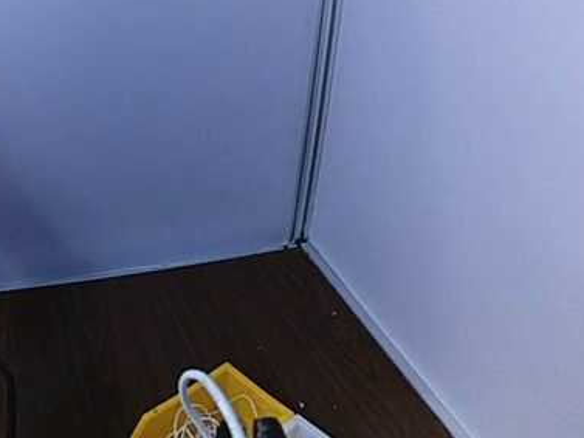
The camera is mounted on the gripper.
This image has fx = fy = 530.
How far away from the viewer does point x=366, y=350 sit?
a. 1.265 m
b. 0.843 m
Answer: b.
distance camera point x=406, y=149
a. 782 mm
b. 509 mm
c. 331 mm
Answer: a.
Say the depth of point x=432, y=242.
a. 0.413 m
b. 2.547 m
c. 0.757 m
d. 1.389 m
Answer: c.
